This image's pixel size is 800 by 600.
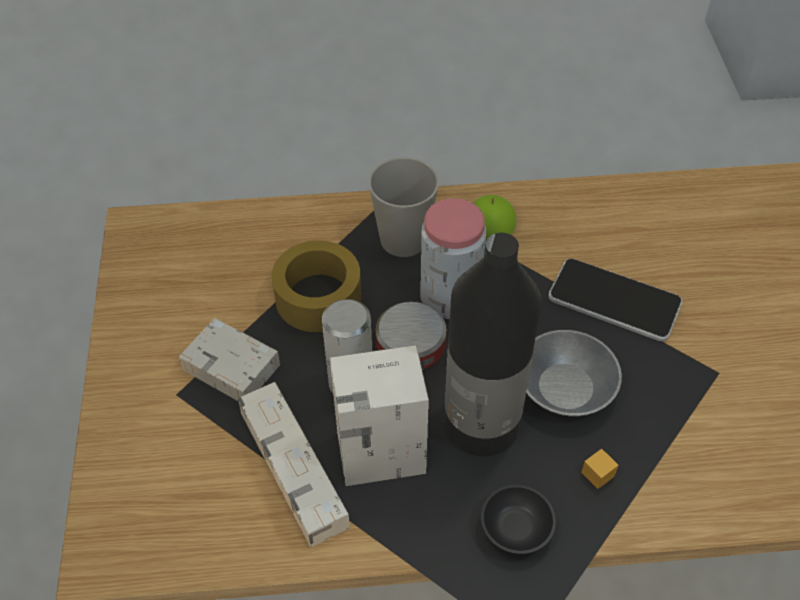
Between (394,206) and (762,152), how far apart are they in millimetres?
1431

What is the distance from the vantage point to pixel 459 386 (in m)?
1.030

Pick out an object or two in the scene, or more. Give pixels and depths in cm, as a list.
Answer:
- box (229, 360): 116.5 cm
- cup (402, 190): 129.8 cm

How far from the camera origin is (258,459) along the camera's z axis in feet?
3.667

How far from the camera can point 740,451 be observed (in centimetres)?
112.1

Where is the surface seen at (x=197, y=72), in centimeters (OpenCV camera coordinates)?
(-51.5, -57.9, 252.0)

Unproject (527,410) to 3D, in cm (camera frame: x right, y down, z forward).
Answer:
(14.9, 12.9, 115.6)

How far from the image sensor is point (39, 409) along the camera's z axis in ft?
6.230

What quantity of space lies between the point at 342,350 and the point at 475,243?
7.94 inches

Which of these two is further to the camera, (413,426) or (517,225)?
(517,225)

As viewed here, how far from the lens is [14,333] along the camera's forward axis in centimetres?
201.1

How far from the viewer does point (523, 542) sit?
105.0cm

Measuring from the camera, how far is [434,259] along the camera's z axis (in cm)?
115.4

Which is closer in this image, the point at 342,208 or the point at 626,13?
the point at 342,208

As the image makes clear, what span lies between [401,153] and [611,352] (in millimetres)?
1262

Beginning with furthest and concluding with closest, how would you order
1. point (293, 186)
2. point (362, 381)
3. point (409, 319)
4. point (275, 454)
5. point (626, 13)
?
1. point (626, 13)
2. point (293, 186)
3. point (409, 319)
4. point (275, 454)
5. point (362, 381)

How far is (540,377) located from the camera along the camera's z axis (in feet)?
3.869

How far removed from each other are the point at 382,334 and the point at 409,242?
0.152 m
